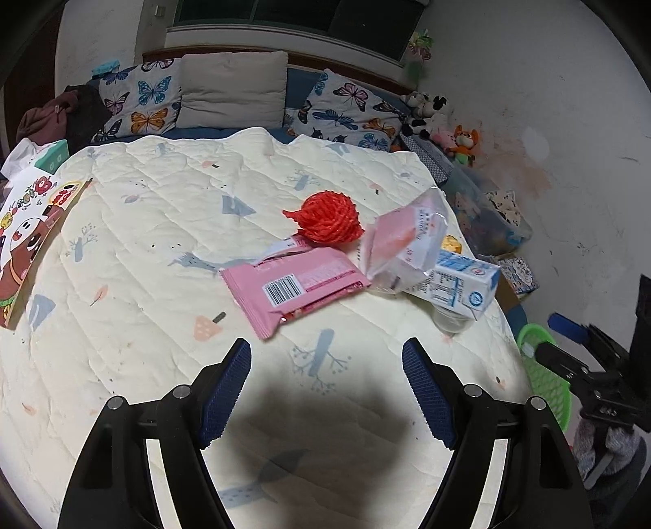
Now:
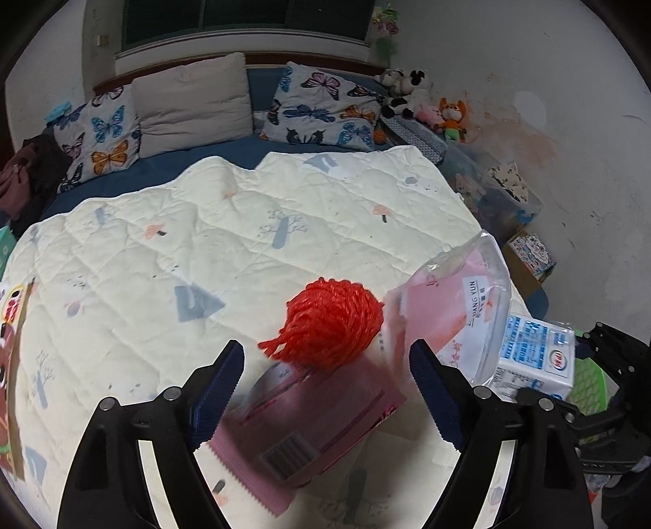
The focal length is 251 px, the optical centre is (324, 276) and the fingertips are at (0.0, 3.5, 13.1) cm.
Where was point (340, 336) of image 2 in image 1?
[330, 215]
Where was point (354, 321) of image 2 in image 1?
[341, 208]
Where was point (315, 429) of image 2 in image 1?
[304, 276]
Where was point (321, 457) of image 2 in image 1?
[305, 295]
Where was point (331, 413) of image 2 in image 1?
[317, 270]
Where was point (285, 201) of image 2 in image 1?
[307, 167]
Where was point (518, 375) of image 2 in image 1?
[445, 275]
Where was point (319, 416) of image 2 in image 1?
[308, 270]
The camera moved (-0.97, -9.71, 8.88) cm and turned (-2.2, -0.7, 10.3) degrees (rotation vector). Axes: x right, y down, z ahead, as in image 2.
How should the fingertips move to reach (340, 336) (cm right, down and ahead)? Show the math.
Match in image 1: (330, 215)
Lens distortion: small
Without the rotation = (330, 215) rotated by (2.2, 0.7, -10.3) degrees = (321, 204)
Shift in y = 204 - 336 = -132 px
Pixels from centre = 204 - 276 = -72 px
Depth = (focal length × move down - pixels from centre × move ahead) / shift = (251 × (-9.71) - (-72) × 8.88) / (-132) = (-2437.21 - (-639.36)) / (-132) = -1797.85 / (-132) = 13.6 cm
Right of the camera = (x - centre x) × depth / focal length = (340 - 324) × 13.6 / 251 = 0.9 cm
Down from the camera = (y - centre y) × depth / focal length = (336 - 276) × 13.6 / 251 = 3.3 cm
Offset = (right, down, depth) - fingertips = (0.9, 3.3, 13.6) - (0.0, 3.5, 13.1) = (0.9, -0.2, 0.5) cm
Between the fingers? maybe
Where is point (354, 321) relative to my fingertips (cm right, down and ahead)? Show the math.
Match in image 1: (341, 208)
Lens distortion: small
Without the rotation = (341, 208) rotated by (2.2, 0.7, -10.3) degrees = (331, 195)
Shift in y = 195 - 321 = -126 px
Pixels from centre = 195 - 276 = -81 px
Depth = (focal length × move down - pixels from centre × move ahead) / shift = (251 × (-9.71) - (-81) × 8.88) / (-126) = (-2437.21 - (-719.28)) / (-126) = -1717.93 / (-126) = 13.6 cm
Right of the camera = (x - centre x) × depth / focal length = (354 - 324) × 13.6 / 251 = 1.6 cm
Down from the camera = (y - centre y) × depth / focal length = (321 - 276) × 13.6 / 251 = 2.4 cm
Offset = (right, down, depth) - fingertips = (1.6, 2.4, 13.6) - (0.0, 3.5, 13.1) = (1.6, -1.1, 0.5) cm
Between the fingers? maybe
